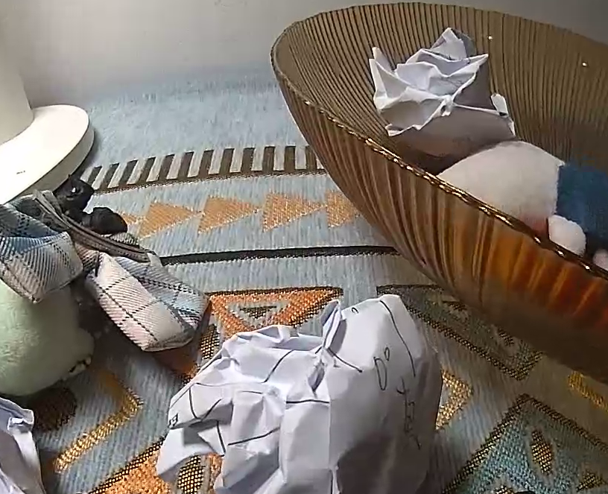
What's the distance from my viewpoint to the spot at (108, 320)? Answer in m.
It's 0.153 m away.
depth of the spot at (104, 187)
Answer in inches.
9.1 in.
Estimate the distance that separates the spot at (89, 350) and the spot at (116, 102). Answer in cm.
Roughly 24.7 cm.
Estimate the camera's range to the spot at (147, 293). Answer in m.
The camera is 0.141 m from the spot at (147, 293).
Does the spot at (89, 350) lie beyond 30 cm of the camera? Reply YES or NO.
NO
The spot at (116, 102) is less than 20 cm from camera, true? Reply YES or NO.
NO
